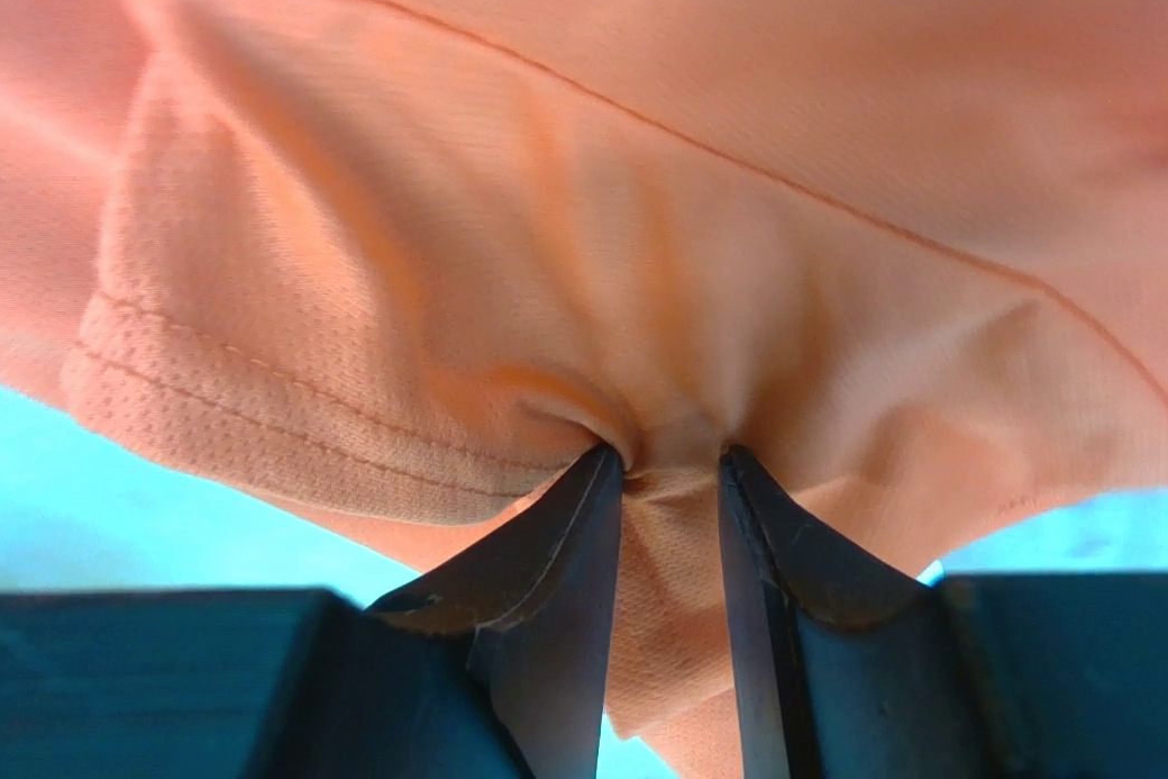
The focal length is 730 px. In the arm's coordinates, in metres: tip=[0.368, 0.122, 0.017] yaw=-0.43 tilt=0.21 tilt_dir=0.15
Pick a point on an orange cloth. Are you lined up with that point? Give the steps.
Orange cloth: pixel (933, 229)
Where the gripper would land: (669, 455)
Gap right in the image ≈ 0.053 m
Gap up in the image ≈ 0.041 m
Image right, in the arm's axes = (cos(yaw), sin(yaw)) = (cos(-0.43), sin(-0.43)) = (0.909, -0.417)
Image up, in the arm's axes = (-sin(yaw), cos(yaw)) = (0.417, 0.909)
Move = gap right * image right + gap up * image up = 0.053 * (0.909, -0.417) + 0.041 * (0.417, 0.909) = (0.065, 0.015) m
Target = tip + move = (0.368, 0.122) + (0.065, 0.015) = (0.433, 0.137) m
Distance to move = sqrt(0.065^2 + 0.015^2) = 0.067 m
Lined up (within 0.02 m)? 0.067 >= 0.02, so no
